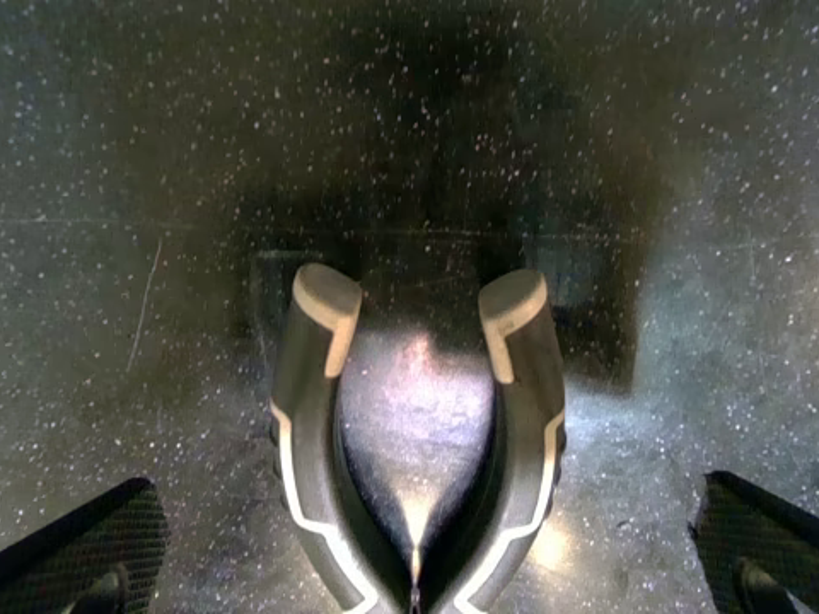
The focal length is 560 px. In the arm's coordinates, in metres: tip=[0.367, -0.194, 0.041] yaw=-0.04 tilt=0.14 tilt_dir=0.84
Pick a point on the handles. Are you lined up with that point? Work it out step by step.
Handles: at (528, 425)
Where the gripper would land: (414, 436)
Offset right in the image ≈ 0.021 m
Offset up in the image ≈ 0.012 m
Image right, in the arm's axes = (cos(yaw), sin(yaw)) = (cos(-0.04), sin(-0.04)) = (0.999, -0.040)
Image up, in the arm's axes = (-sin(yaw), cos(yaw)) = (0.040, 0.999)
Move = offset right · image right + offset up · image up = 0.021 · (0.999, -0.040) + 0.012 · (0.040, 0.999) = (0.021, 0.011) m
New position = tip + move = (0.367, -0.194) + (0.021, 0.011) = (0.388, -0.183) m
Distance to move = √(0.021² + 0.011²) = 0.024 m
Lined up (within 0.02 m)? 0.024 ≥ 0.02, so no
